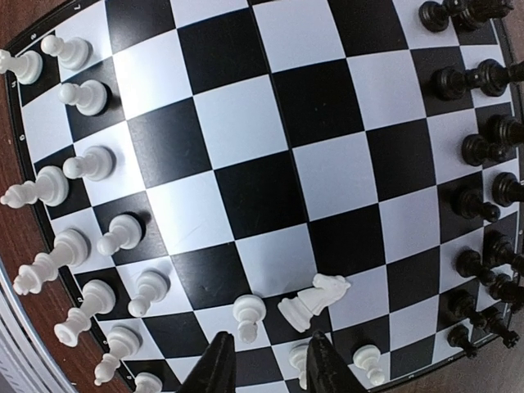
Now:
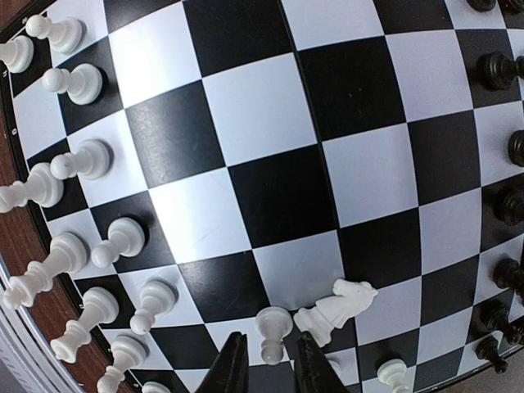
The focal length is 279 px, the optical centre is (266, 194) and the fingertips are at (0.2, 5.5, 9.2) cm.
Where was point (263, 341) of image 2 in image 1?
[241, 324]
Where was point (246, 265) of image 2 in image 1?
[229, 255]
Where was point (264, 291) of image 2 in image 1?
[246, 278]
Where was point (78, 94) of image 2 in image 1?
[86, 106]
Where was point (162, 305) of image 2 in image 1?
[156, 293]
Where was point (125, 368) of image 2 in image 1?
[120, 357]
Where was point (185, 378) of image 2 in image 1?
[175, 367]
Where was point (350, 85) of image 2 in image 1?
[316, 100]
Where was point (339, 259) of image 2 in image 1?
[310, 248]
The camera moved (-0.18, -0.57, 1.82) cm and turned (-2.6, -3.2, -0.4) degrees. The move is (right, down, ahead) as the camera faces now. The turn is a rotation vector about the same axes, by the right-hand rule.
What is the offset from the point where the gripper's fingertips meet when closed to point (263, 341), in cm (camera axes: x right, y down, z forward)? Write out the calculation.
Match in image 1: (241, 324)
Lens distortion: too large to triangulate
Depth ≈ 9.1 cm
Right of the camera ≈ -0.1 cm
Down from the camera ≈ 5.3 cm
Offset = (right, down, depth) - fingertips = (-0.1, 5.3, 9.1) - (0.2, 5.5, 9.2) = (-0.3, -0.2, -0.1) cm
Between the fingers? yes
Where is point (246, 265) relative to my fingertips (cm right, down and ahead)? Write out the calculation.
Match in image 1: (229, 255)
Lens distortion: small
With the camera's turn undone = (229, 255) rotated by (2.6, 3.2, 0.4) degrees = (245, 241)
Parallax in y = 241 - 265 = -24 px
Pixels from centre = 241 - 194 = 47 px
Depth = (focal length · move down - pixels from centre · move ahead) / parallax = (279 · (-0.57) - 47 · 1.82) / (-24) = (-159.03 - 85.54) / (-24) = -244.57 / (-24) = 10.2 cm
Right of the camera = (x - centre x) · depth / focal length = (246 - 266) · 10.2 / 279 = -0.7 cm
Down from the camera = (y - centre y) · depth / focal length = (265 - 194) · 10.2 / 279 = 2.6 cm
Offset = (right, down, depth) - fingertips = (-0.7, 2.6, 10.2) - (0.2, 5.5, 9.2) = (-0.9, -2.9, 1.0) cm
Between the fingers? no
